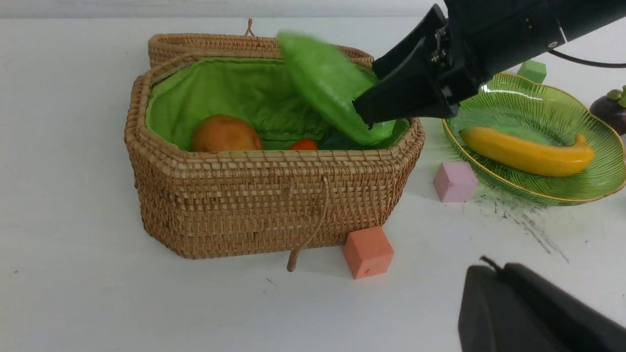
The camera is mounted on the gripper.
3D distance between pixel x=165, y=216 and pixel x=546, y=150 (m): 0.443
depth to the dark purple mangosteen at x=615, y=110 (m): 0.627
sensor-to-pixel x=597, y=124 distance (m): 0.615
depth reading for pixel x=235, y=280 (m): 0.431
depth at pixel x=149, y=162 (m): 0.348
